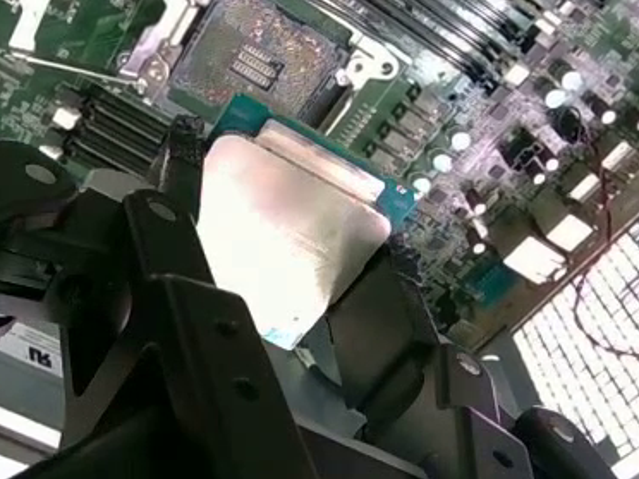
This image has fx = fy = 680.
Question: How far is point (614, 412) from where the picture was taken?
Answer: Roughly 26.4 cm.

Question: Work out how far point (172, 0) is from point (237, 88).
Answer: Roughly 4.5 cm.

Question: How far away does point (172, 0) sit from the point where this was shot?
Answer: Roughly 26.8 cm.

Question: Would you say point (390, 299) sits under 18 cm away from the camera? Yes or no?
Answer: Yes.

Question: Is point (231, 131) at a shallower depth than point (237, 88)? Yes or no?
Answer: Yes.

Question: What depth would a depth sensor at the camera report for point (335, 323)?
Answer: Roughly 15.6 cm.

